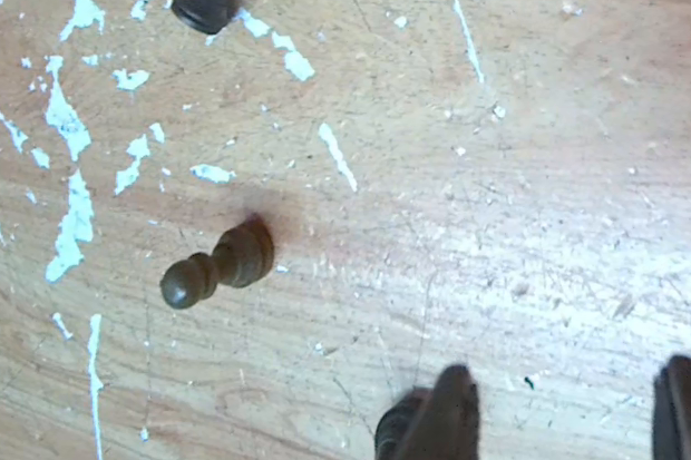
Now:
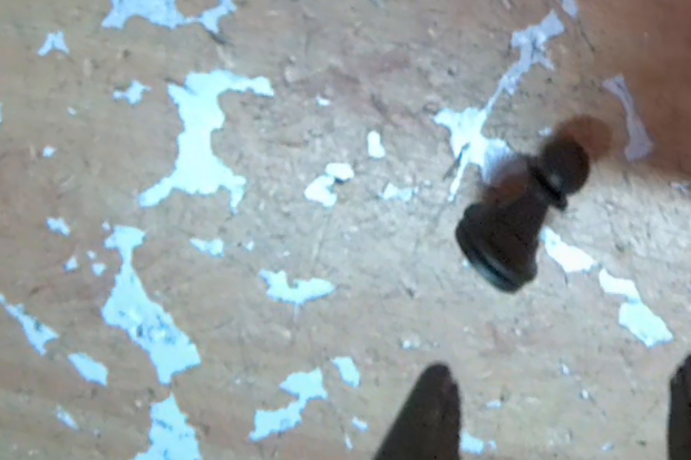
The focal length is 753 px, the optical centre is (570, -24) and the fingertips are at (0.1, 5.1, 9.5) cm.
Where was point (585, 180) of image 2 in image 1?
out of view
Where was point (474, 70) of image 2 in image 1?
out of view
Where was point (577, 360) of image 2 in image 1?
[268, 100]
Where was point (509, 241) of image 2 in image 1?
[200, 2]
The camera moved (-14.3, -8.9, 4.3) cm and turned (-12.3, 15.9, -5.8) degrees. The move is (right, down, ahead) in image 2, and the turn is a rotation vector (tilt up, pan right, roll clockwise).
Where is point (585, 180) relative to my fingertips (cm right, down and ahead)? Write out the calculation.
Match in image 1: out of view, so can't triangulate
Depth ≈ 13.0 cm
Right of the camera ≈ 0.3 cm
Down from the camera ≈ 3.3 cm
Offset = (right, down, depth) - fingertips = (0.3, 3.3, 13.0) - (0.1, 5.1, 9.5) = (0.2, -1.8, 3.5) cm
Is that point where the fingertips would close? no
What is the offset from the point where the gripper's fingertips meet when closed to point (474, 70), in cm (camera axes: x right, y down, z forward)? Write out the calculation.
Match in image 1: out of view, so can't triangulate
Depth ≈ 13.1 cm
Right of the camera = (x - centre x) * depth / focal length = (474 - 570) * 13.1 / 753 = -1.7 cm
Down from the camera = (y - centre y) * depth / focal length = (70 - (-24)) * 13.1 / 753 = 1.6 cm
Offset = (right, down, depth) - fingertips = (-1.7, 1.6, 13.1) - (0.1, 5.1, 9.5) = (-1.8, -3.5, 3.6) cm
Is that point where the fingertips would close? no
